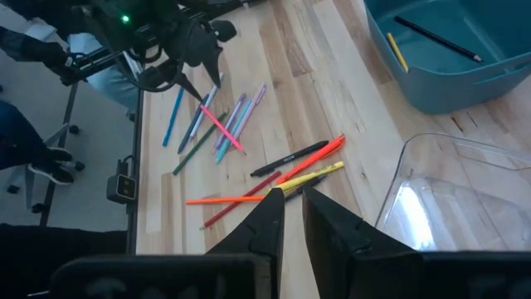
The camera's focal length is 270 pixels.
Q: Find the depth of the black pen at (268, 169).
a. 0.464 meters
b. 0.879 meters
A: a
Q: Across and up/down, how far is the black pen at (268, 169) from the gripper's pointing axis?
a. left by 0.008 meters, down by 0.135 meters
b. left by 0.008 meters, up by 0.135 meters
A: a
